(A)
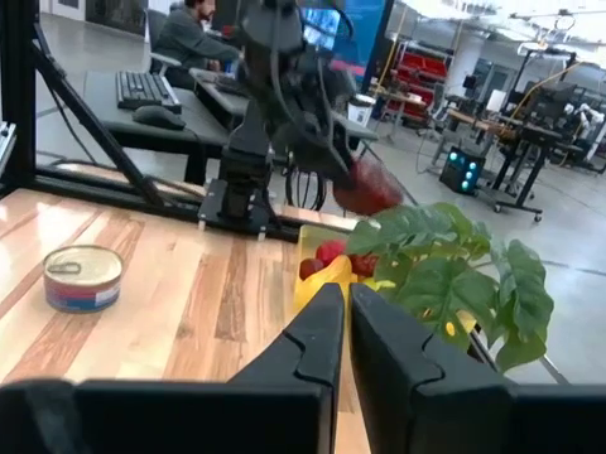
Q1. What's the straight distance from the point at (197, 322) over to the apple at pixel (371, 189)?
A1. 26.9cm

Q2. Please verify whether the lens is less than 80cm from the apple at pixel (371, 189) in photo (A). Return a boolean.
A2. True

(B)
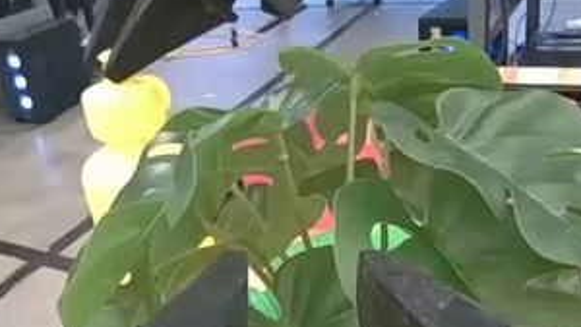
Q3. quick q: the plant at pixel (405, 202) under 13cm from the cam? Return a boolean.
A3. False

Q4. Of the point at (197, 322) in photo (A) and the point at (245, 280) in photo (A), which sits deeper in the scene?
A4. The point at (245, 280) in photo (A)

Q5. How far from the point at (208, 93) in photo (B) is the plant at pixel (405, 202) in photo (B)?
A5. 345.6cm

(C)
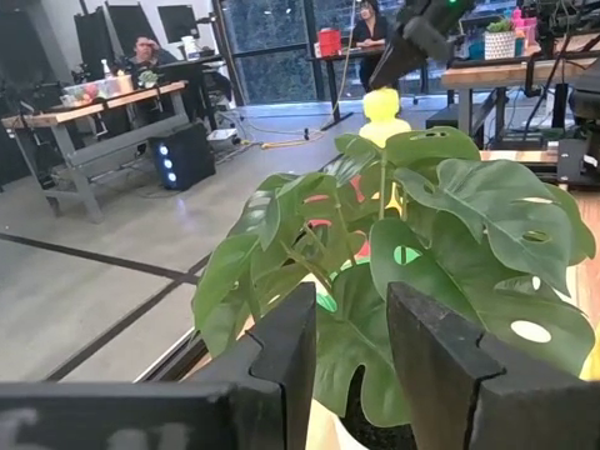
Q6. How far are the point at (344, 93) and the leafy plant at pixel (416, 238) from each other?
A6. 452.2cm

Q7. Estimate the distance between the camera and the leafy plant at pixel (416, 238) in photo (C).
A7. 15.5cm

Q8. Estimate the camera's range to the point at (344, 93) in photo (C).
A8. 441.7cm

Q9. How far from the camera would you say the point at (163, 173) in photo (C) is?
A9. 355.5cm

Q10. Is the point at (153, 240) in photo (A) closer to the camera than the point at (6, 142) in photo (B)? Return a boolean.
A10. True

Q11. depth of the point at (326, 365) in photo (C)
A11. 16.1cm

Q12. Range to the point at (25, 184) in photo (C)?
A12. 472.1cm

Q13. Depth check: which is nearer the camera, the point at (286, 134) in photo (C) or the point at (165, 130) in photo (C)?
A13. The point at (165, 130) in photo (C)

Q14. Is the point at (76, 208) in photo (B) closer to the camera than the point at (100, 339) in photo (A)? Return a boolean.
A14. False

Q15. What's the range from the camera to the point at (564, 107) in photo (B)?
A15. 18.1cm

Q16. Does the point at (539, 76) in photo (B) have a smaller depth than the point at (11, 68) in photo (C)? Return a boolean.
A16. True

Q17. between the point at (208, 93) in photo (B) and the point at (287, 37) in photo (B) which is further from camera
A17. The point at (287, 37) in photo (B)

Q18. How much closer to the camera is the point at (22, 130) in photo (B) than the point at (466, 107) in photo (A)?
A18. 197.6cm

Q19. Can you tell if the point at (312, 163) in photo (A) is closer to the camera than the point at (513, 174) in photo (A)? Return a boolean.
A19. True

